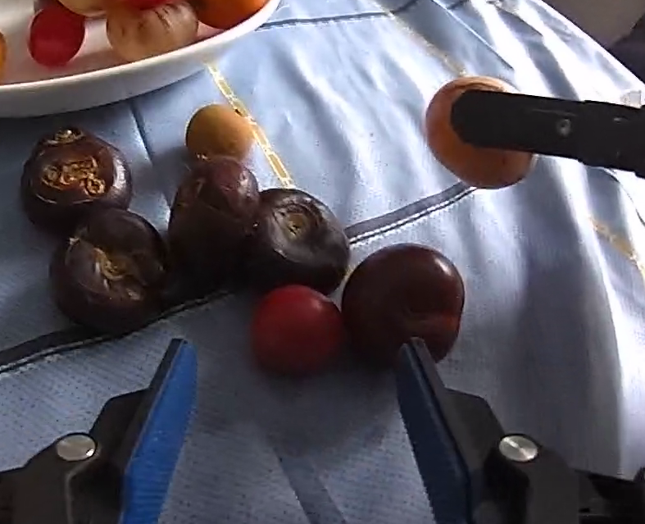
**Point to a small tan fruit. If it isn't there, say None.**
(219,134)

**the camera and point (41,394) more than 200 millimetres apart? (Y/N)**
N

**Find a red tomato. Give the pixel, then the depth in millimeters. If it isn't there, say None.**
(297,340), 148 millimetres

**hey which is further back, point (274,193) or point (388,221)
Use a full sentence.**
Checking point (274,193) against point (388,221), the farther from the camera turns out to be point (388,221).

**Where in the image can you see a dark red fruit? If it isn't there, say None.**
(403,303)

